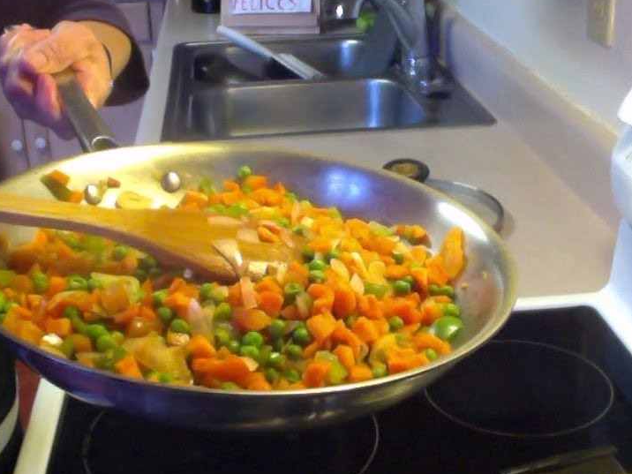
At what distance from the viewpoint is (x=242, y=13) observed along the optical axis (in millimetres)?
2163

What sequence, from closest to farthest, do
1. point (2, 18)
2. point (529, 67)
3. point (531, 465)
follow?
point (531, 465)
point (2, 18)
point (529, 67)

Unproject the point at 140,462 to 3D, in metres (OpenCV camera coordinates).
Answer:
(-0.16, 0.20, 0.77)

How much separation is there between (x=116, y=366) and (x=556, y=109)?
0.92 metres

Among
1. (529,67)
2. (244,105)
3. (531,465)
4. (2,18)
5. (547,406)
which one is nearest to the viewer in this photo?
(531,465)

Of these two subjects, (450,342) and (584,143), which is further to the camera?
(584,143)

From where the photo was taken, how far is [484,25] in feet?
5.89

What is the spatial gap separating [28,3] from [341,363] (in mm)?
806

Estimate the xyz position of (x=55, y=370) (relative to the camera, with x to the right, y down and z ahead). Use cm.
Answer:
(-19, 9, 61)

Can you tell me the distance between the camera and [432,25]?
1.92 m

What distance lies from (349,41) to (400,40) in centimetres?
25

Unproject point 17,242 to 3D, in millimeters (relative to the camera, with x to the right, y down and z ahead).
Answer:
(-310, 6, 888)

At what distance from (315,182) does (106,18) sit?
0.45 m

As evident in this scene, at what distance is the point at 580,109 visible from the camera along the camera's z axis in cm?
133

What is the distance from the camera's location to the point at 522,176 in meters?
1.39

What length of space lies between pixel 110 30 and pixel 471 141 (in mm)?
655

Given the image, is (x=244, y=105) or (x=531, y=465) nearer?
(x=531, y=465)

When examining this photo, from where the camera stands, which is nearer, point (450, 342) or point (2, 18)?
point (450, 342)

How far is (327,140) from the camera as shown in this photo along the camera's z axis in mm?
1522

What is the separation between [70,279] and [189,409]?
0.30 meters

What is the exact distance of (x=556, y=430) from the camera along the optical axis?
2.66 feet

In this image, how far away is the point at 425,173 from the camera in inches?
50.9

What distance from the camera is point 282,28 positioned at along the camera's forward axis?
217 cm
